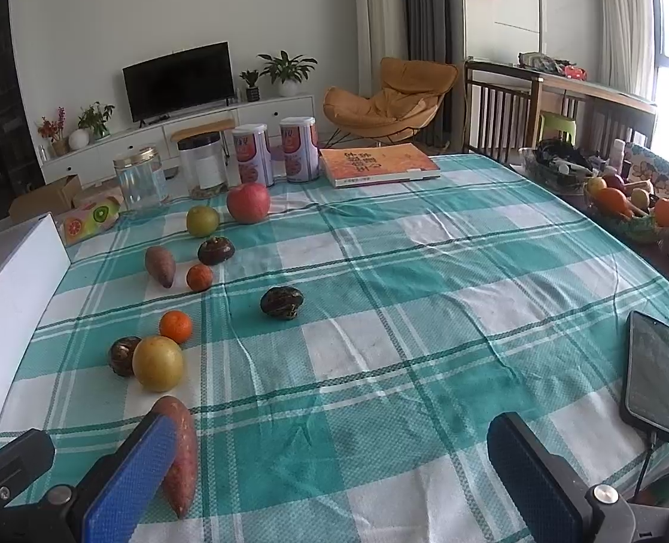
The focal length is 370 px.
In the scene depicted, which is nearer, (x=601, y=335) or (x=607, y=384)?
(x=607, y=384)

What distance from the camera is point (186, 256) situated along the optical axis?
485 mm

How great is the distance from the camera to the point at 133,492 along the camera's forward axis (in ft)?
0.23

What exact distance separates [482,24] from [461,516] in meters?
2.81

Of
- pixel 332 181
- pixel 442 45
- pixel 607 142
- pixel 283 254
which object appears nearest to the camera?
pixel 283 254

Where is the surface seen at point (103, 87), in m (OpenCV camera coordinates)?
(-1.855, -1.568, 2.307)

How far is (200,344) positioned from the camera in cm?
33.7

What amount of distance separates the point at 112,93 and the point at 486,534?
3335mm

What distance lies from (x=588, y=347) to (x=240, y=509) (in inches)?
13.41

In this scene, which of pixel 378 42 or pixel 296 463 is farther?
pixel 378 42

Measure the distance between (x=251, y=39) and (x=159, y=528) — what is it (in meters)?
3.11

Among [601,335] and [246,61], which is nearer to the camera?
[601,335]

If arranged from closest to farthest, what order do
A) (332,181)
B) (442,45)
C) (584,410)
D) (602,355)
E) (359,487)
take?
(359,487)
(584,410)
(602,355)
(332,181)
(442,45)

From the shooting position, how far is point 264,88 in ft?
8.82

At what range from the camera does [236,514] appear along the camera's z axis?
0.20m

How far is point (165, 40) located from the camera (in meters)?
2.28

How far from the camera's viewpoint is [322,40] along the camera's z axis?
260.4 centimetres

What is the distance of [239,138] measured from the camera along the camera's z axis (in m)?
0.61

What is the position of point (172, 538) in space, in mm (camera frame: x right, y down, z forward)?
(-109, 175, 180)

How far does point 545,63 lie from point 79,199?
346.2 cm

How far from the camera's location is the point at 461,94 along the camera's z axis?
2241 millimetres

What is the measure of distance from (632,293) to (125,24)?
3356 millimetres

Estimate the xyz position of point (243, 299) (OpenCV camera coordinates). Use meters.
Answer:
(-0.100, 0.030, 0.394)
